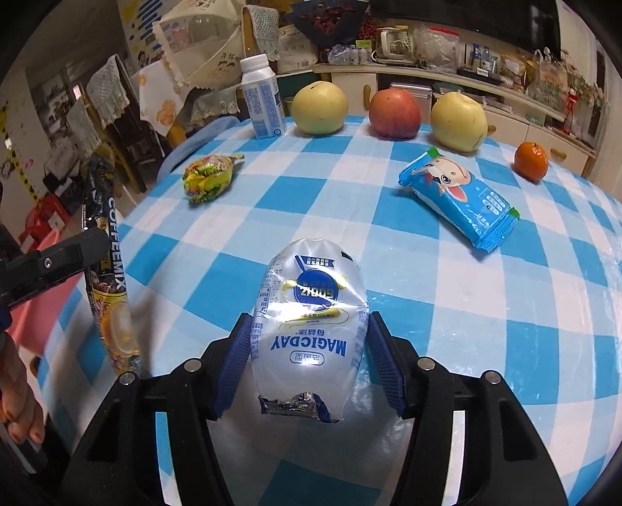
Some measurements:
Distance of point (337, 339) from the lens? That's 4.0 in.
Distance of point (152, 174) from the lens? That's 57.4 in.
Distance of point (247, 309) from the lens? That's 6.0 in.
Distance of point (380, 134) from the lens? That's 11.5 in.
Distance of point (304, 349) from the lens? That's 3.8 in.
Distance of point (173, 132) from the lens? That's 41.0 in.
